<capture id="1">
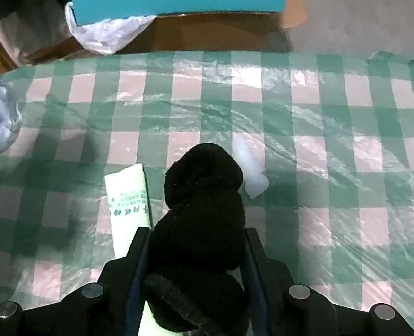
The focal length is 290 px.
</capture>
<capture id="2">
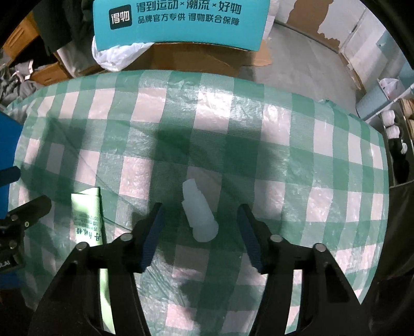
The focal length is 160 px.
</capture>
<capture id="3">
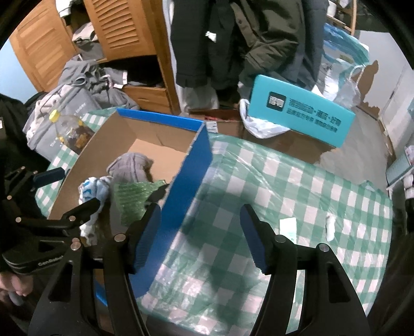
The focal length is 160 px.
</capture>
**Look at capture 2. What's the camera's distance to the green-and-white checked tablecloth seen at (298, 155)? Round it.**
13cm.

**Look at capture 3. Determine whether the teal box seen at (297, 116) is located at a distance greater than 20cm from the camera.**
Yes.

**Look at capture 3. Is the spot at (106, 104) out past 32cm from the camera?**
Yes.

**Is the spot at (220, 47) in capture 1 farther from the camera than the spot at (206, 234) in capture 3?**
Yes.

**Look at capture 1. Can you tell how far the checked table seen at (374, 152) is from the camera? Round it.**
25cm.

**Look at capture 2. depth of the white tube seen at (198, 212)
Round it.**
13cm.

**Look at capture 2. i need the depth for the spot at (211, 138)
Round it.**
14cm.

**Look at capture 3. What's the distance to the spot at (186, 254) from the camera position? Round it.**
25cm.

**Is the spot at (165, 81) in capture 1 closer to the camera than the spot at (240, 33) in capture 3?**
Yes.

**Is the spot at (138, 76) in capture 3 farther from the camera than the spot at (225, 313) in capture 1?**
Yes.

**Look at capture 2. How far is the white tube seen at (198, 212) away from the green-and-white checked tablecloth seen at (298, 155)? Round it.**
11cm.

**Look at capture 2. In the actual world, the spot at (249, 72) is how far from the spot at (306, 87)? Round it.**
33cm.

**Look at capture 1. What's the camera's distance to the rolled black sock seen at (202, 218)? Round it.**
11cm.

